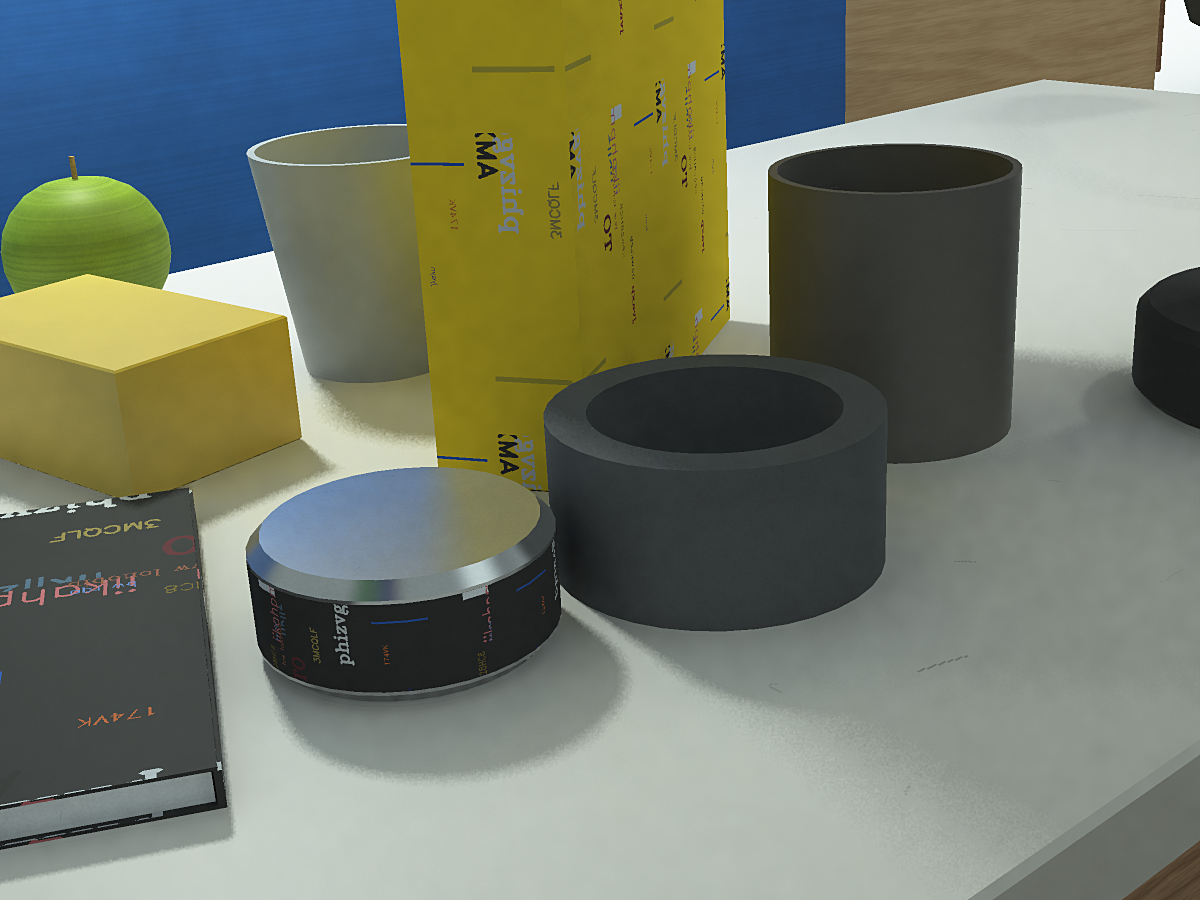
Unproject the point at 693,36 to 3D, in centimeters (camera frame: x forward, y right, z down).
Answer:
(63.7, 3.7, -16.2)

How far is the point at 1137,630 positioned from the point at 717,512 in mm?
118

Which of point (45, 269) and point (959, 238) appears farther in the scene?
point (45, 269)

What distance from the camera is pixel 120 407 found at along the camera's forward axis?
1.789 feet

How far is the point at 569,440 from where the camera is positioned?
0.461 metres

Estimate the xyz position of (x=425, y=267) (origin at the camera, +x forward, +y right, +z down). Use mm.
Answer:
(534, -57, -60)

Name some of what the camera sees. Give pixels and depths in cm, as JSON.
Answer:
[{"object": "mug", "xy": [903, 283], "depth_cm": 53.7}, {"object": "box", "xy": [140, 384], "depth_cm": 55.0}]

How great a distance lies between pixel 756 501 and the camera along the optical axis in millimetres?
438

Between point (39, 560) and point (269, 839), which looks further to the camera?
point (39, 560)

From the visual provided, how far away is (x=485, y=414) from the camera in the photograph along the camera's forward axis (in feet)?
1.796

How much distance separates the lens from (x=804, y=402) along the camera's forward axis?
0.506m

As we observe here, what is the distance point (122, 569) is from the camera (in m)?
0.482

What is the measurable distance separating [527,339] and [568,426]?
0.069 meters

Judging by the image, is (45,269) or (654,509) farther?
(45,269)

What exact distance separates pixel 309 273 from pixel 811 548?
0.286m

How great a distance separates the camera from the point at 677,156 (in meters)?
0.626

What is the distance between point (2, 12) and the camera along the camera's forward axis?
0.986 m

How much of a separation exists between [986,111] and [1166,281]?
0.595 m
